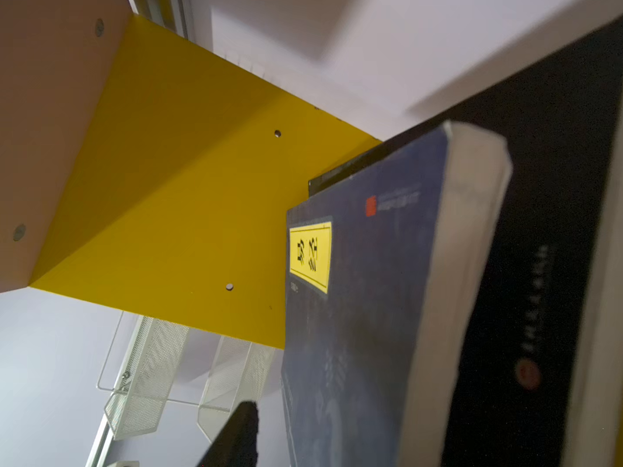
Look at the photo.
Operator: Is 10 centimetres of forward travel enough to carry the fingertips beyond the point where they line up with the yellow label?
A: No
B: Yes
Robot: B
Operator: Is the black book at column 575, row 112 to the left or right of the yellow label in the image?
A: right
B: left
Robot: A
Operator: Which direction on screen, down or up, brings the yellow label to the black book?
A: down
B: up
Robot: B
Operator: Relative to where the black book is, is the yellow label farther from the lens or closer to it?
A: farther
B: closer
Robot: A
